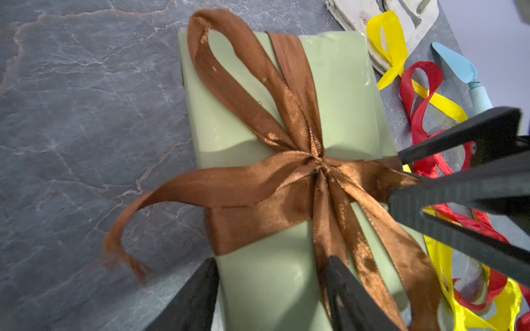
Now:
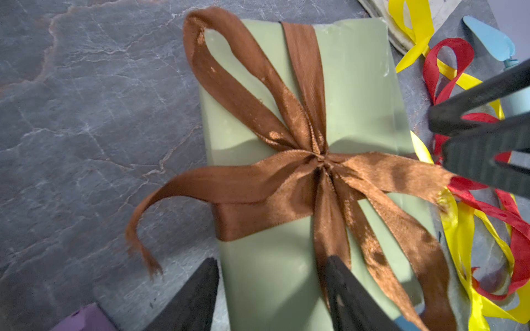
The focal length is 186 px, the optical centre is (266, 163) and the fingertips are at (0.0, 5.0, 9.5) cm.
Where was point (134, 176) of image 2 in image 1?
[106, 198]
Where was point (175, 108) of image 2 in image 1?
[155, 123]
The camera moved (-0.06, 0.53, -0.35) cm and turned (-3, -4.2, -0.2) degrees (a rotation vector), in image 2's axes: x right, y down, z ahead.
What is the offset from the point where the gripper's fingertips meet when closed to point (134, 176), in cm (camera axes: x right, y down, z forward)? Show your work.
In image 1: (106, 198)
Lens distortion: small, but non-square pixels can throw off triangulation
Depth by eye ≈ 13.1 cm
Right of the camera = (x − centre x) × depth ÷ focal length = (134 − 266) × 13.1 ÷ 186 = -9.3 cm
Down from the camera = (y − centre y) × depth ÷ focal length = (176 − 163) × 13.1 ÷ 186 = 0.9 cm
From the fingertips = (right, down, depth) − fingertips = (-9.3, 0.9, 13.1) − (0.0, 5.0, 9.5) = (-9.3, -4.1, 3.6) cm
Between the fingers? no
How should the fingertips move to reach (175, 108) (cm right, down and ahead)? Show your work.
In image 1: (155, 123)
Lens distortion: small
With the camera's turn undone = (155, 123) rotated by (3, 4.2, 0.2) degrees = (172, 114)
Parallax in y = 114 − 108 = 6 px, too small to triangulate
Depth by eye ≈ 14.6 cm
Right of the camera ≈ -7.2 cm
Down from the camera ≈ -4.0 cm
From the fingertips = (right, down, depth) − fingertips = (-7.2, -4.0, 14.6) − (0.0, 5.0, 9.5) = (-7.2, -9.0, 5.1) cm
Between the fingers? no
